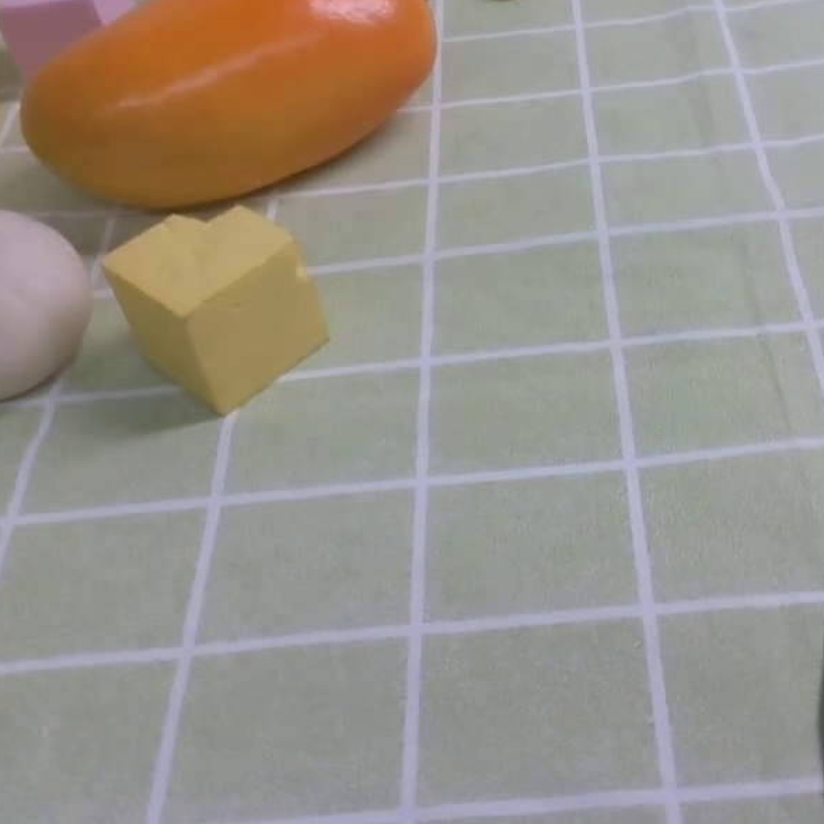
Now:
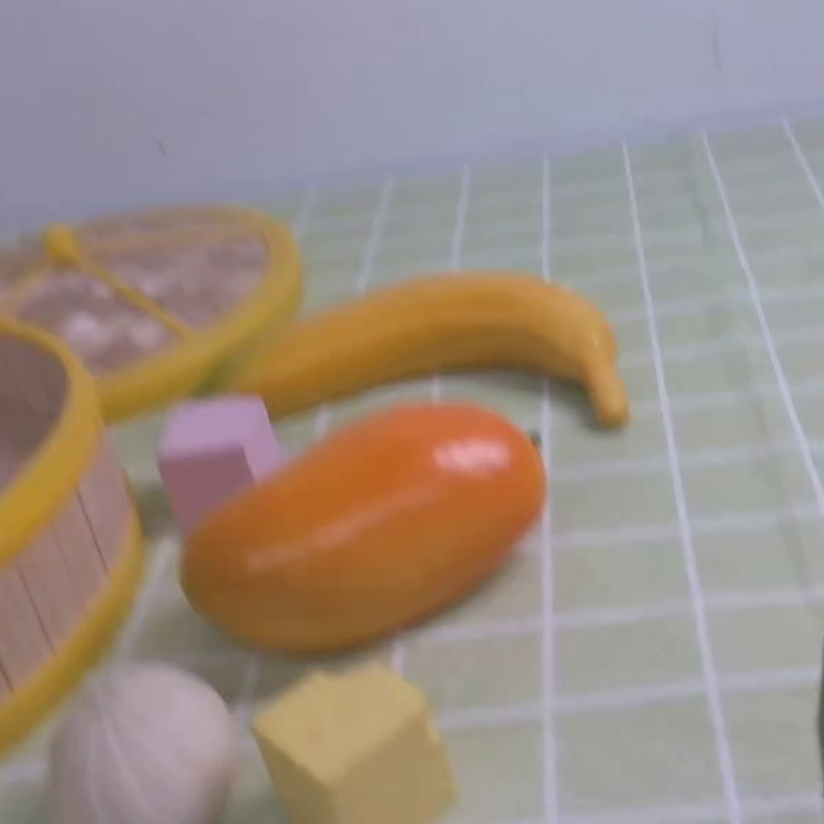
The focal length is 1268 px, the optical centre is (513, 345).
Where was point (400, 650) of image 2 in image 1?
[273, 205]
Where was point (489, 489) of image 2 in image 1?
[371, 39]
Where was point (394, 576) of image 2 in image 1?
[263, 126]
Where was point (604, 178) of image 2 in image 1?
out of view
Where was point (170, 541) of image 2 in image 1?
[16, 102]
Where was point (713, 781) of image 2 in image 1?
[601, 325]
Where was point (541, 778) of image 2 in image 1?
[421, 326]
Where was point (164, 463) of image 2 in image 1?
[4, 17]
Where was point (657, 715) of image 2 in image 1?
[546, 266]
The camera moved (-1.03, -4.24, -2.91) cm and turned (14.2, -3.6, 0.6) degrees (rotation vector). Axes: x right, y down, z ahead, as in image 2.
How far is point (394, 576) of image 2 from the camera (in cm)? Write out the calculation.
In image 1: (263, 126)
Lens distortion: small
Without the rotation = (263, 126) rotated by (-14.2, 3.6, -0.6) degrees = (347, 445)
Disparity in y = 445 - 576 = -131 px
Pixels from centre = 445 - 345 = 100 px
Depth = (focal length * move down - pixels from centre * move ahead) / disparity = (1268 * (-4.24) - 100 * (-2.91)) / (-131) = (-5376.32 - (-291)) / (-131) = -5085.32 / (-131) = 38.8 cm
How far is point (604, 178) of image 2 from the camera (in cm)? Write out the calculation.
In image 1: out of view, so can't triangulate
Depth ≈ 71.2 cm
